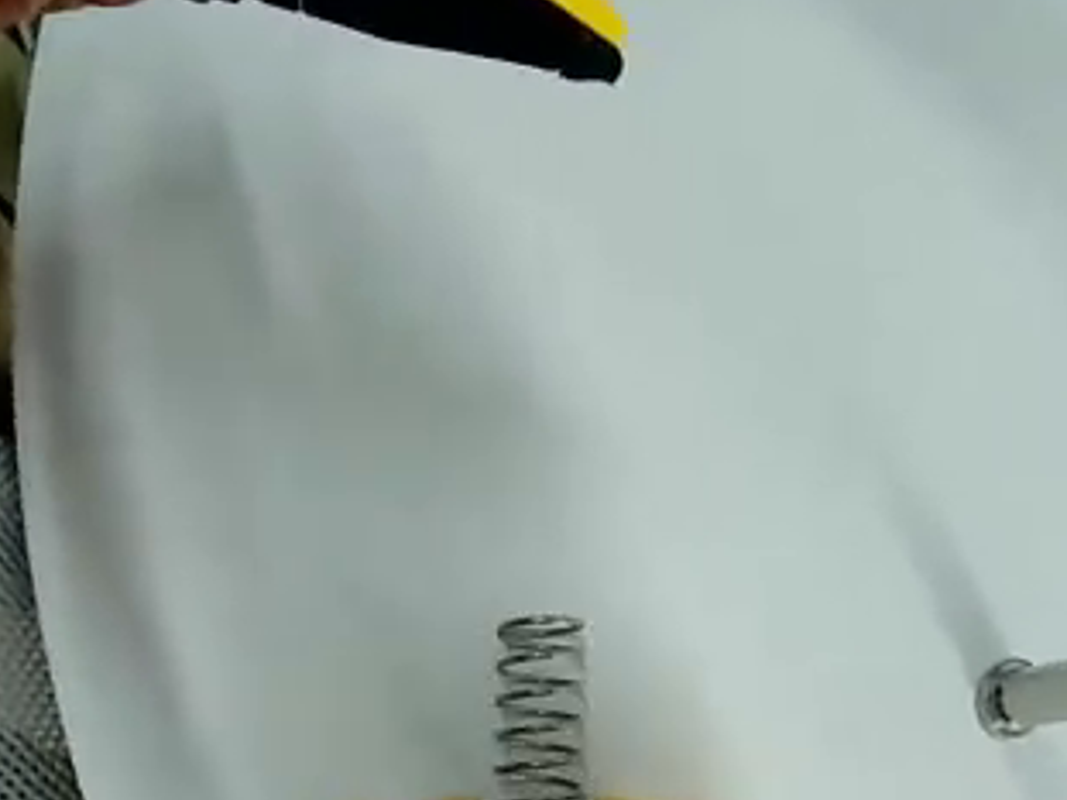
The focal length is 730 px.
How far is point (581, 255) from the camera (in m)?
0.164
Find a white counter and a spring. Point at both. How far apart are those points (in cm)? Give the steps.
White counter: at (828, 293), depth ≈ 15.5 cm
Spring: at (547, 695), depth ≈ 13.1 cm
Gap in the image plane ≈ 10.8 cm
Depth gap = 15.5 − 13.1 = 2.4 cm
Straight-line distance = √(gap in the image plane² + depth gap²) = √(10.8² + 2.4²) = 11.1 cm
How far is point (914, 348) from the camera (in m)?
0.148
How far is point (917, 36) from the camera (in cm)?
19.0
